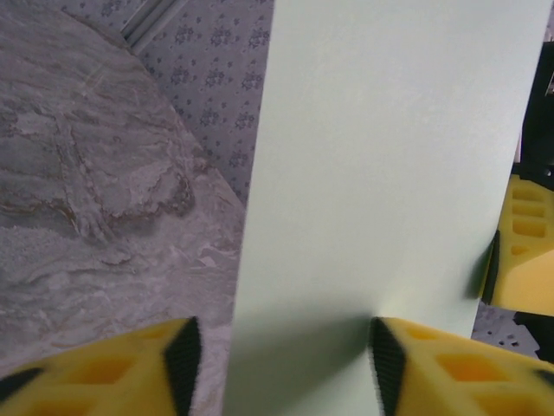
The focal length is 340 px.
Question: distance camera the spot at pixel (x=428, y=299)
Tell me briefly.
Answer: Depth: 104 mm.

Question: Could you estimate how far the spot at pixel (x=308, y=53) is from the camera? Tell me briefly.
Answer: Somewhere near 66 mm.

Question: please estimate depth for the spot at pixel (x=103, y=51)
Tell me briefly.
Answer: About 622 mm from the camera.

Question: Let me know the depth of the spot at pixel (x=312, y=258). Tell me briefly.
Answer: Around 77 mm.

